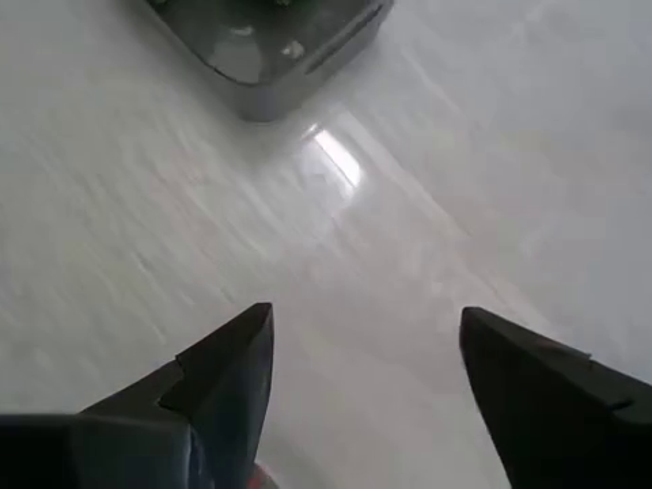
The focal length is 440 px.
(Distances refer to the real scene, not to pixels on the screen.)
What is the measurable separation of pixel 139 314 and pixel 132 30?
0.190 meters

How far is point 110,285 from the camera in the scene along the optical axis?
0.924 ft

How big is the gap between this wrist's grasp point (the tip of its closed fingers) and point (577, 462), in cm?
5.4

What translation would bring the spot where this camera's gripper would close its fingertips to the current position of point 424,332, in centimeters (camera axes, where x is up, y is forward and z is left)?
(-4.1, 19.0, -5.7)

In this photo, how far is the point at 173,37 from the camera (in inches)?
11.55

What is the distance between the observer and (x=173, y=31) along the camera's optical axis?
0.963ft

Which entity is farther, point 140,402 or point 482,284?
point 482,284

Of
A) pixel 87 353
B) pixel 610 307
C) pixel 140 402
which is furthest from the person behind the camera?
pixel 610 307

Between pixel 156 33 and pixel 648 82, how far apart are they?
359 mm

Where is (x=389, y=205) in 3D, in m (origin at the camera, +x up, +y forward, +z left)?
(0.027, 0.303, -0.043)

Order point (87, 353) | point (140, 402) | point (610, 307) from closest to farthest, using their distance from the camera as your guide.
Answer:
point (140, 402), point (87, 353), point (610, 307)

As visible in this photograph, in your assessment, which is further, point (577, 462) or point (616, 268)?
point (616, 268)

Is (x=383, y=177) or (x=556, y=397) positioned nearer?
(x=556, y=397)

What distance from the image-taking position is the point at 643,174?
321 millimetres

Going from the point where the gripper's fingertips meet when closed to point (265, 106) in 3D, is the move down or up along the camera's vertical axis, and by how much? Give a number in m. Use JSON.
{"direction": "up", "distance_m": 0.099}

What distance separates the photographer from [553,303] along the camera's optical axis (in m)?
0.309

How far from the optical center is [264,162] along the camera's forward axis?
0.296 meters

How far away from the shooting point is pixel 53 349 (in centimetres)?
27.6

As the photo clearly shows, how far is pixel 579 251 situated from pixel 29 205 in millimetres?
376

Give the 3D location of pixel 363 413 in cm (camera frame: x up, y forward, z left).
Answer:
(-11.3, 29.2, -2.5)

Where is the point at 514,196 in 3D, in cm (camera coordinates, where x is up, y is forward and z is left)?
(3.4, 31.1, -13.4)

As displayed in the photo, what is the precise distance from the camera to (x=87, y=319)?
279 millimetres

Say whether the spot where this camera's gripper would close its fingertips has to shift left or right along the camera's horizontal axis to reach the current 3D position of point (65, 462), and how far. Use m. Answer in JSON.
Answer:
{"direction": "left", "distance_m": 0.031}

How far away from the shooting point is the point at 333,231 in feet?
0.977

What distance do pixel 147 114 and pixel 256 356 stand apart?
0.836ft

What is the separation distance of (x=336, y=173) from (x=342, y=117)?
0.040 meters

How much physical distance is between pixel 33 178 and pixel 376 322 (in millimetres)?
244
